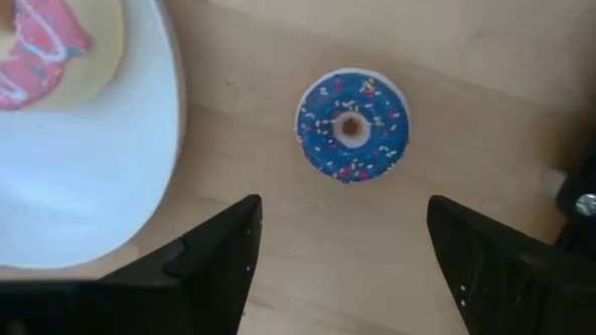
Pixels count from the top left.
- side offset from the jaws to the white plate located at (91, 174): 0.13 m left.
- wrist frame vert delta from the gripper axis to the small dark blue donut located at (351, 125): 0.02 m up.
